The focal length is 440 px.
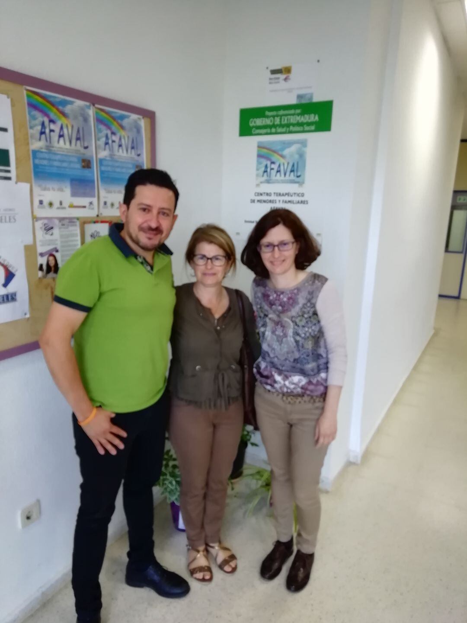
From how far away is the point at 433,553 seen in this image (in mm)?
2049

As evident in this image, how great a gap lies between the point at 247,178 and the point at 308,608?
2.02m

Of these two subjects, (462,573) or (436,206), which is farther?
(436,206)

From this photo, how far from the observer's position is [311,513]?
5.82 feet

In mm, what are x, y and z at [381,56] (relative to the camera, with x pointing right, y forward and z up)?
(727, 2164, 1251)

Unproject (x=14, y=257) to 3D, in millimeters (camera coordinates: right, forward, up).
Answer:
(-684, 1377, 169)

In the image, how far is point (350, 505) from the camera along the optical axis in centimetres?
236

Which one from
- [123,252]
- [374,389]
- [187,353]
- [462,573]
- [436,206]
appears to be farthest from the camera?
[436,206]

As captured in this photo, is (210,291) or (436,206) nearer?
(210,291)

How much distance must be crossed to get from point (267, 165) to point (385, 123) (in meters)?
0.64

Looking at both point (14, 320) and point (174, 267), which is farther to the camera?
point (174, 267)

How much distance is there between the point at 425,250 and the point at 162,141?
2917 mm

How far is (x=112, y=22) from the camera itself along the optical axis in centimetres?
162

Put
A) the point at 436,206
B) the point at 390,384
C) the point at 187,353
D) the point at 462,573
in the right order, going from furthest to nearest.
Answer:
1. the point at 436,206
2. the point at 390,384
3. the point at 462,573
4. the point at 187,353

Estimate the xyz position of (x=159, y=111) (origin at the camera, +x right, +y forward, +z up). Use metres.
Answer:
(-0.32, 1.93, 0.88)

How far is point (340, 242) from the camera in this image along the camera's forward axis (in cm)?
214

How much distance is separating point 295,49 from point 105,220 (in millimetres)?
1296

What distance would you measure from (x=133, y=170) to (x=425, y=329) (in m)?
4.16

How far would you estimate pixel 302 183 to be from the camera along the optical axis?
2.24m

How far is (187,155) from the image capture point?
2.16m

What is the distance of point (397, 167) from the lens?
256cm

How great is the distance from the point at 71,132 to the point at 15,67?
0.24m

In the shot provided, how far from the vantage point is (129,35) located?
67.1 inches
